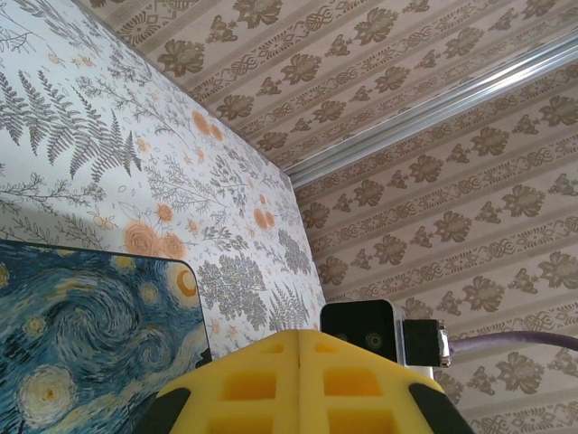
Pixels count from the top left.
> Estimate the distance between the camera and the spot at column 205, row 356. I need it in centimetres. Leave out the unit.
24.0
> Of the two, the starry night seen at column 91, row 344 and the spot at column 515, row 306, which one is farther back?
spot at column 515, row 306
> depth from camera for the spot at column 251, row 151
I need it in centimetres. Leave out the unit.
68.8
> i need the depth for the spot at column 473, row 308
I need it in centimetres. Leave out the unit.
66.1
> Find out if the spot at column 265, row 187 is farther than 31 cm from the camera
yes
